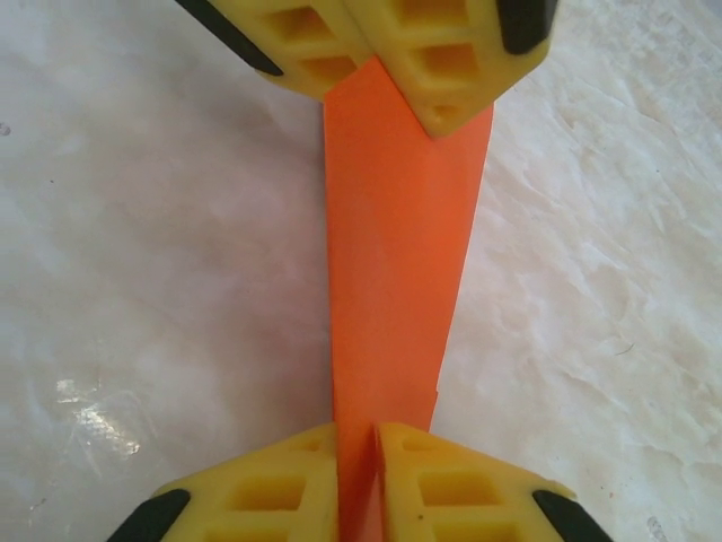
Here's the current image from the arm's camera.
depth check: the spot at pixel (159, 326) vs the spot at pixel (251, 80), which is farther
Answer: The spot at pixel (251, 80).
How far from the camera would you say the spot at pixel (599, 18) is? Measure in metres.
Answer: 0.313m.
Is the spot at pixel (237, 90) in front of the spot at pixel (483, 220), as seen from the camera? Return a boolean.
Answer: True
Verify: the spot at pixel (670, 509) has smaller depth from the camera than the spot at pixel (59, 131). Return a boolean.
Answer: False
How long would a straight line from the spot at pixel (59, 131) to the spot at pixel (599, 18) be? Measure in metres.
Answer: 0.349m.
